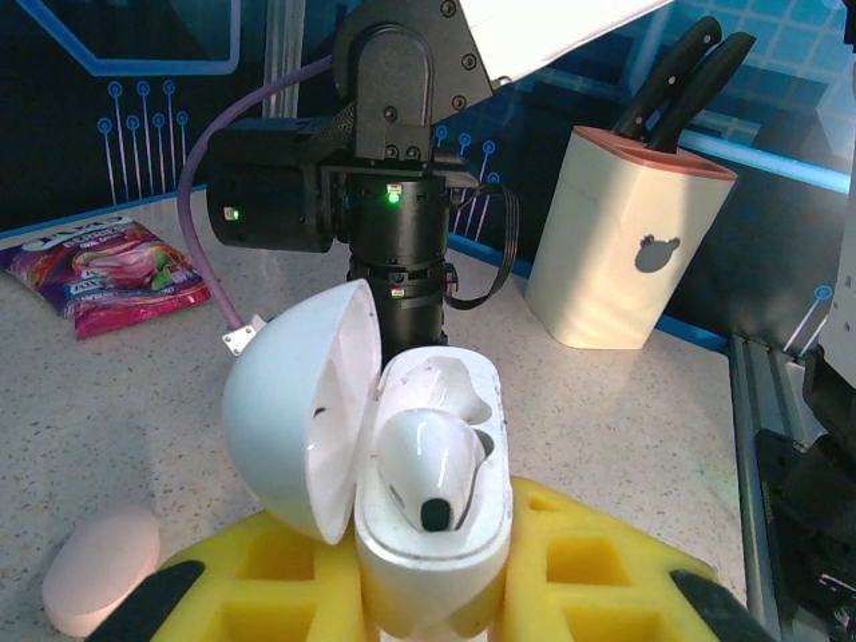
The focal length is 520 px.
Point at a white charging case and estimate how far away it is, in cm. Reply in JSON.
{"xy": [430, 542], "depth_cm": 6.3}
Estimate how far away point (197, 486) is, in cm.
32.0
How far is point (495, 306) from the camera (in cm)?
59.6
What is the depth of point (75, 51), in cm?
54.5
